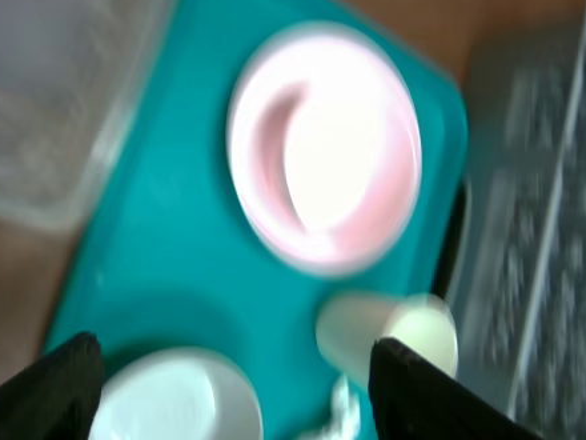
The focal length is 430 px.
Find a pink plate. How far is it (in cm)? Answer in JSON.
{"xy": [324, 135], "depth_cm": 35.4}
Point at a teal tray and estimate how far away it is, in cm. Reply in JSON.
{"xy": [179, 282], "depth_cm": 30.7}
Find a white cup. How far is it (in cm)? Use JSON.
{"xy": [365, 318], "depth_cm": 31.1}
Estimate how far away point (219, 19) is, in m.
0.318
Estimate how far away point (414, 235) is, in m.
0.409
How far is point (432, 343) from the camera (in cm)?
30.1
